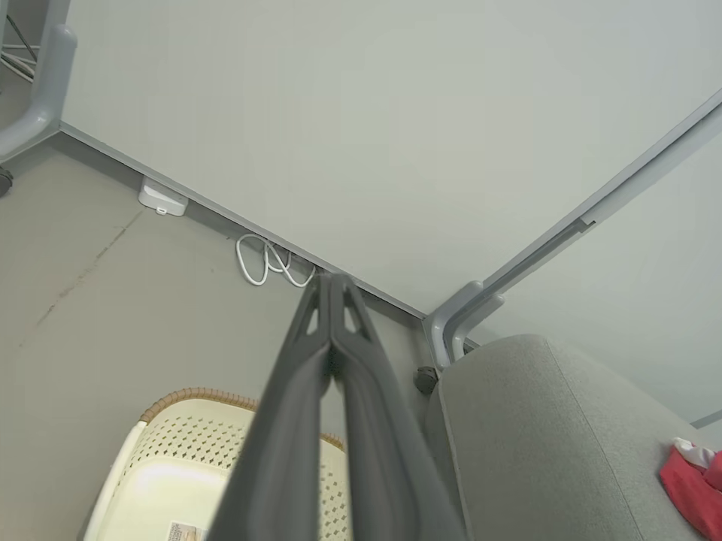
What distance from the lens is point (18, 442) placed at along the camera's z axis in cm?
38.7

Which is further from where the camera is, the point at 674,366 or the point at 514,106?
the point at 674,366

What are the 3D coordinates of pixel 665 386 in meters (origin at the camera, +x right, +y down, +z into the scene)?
(0.986, 0.376, 1.209)

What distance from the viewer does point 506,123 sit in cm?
66.6

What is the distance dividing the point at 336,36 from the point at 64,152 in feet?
1.93

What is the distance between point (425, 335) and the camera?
0.97 meters

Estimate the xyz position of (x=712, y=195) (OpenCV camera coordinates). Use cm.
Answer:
(72.9, -15.5, 76.1)

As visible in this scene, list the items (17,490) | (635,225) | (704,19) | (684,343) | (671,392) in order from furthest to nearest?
(671,392), (684,343), (635,225), (704,19), (17,490)

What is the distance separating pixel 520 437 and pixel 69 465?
0.60 meters

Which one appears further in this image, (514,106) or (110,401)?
(514,106)

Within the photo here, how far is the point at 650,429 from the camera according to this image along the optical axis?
57.2cm

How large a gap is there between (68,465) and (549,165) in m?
0.89

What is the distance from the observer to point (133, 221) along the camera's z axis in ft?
2.25

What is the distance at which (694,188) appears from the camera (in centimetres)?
75.1

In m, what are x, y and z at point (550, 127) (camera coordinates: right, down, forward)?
(0.346, -0.262, 0.672)

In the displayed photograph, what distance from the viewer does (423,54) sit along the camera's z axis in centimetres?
58.8

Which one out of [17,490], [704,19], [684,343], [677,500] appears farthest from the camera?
[684,343]

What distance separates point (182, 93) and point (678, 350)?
143.4 centimetres

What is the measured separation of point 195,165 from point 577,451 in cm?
78.7

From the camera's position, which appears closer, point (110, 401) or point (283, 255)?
point (110, 401)

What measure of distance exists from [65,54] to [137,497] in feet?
2.25

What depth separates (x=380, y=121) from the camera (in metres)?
0.66

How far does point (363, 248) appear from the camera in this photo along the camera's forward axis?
0.84 m
